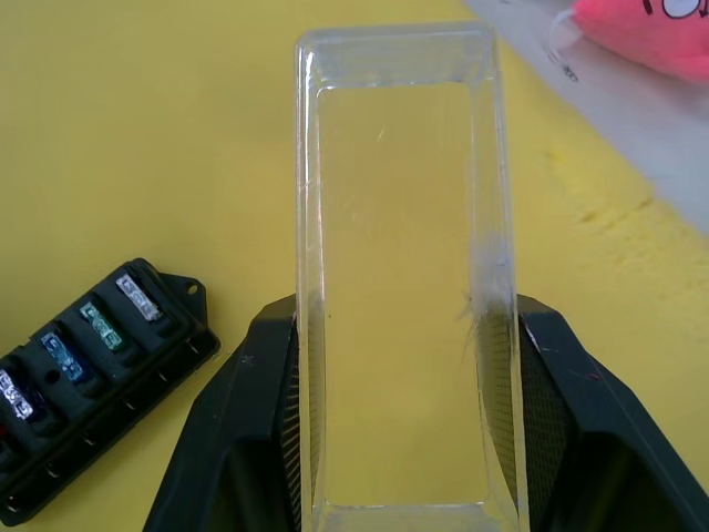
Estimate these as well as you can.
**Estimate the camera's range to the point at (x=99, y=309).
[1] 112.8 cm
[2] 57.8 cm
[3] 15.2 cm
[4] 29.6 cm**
[3] 15.2 cm

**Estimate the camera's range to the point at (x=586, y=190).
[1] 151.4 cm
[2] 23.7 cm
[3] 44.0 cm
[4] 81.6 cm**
[2] 23.7 cm

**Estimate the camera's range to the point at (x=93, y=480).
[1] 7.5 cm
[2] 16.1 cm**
[2] 16.1 cm

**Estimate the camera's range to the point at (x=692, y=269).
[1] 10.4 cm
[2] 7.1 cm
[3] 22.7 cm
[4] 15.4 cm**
[3] 22.7 cm

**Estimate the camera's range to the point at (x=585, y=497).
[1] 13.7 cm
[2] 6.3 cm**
[2] 6.3 cm

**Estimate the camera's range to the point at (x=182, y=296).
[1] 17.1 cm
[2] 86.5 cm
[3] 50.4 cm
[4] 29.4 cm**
[1] 17.1 cm

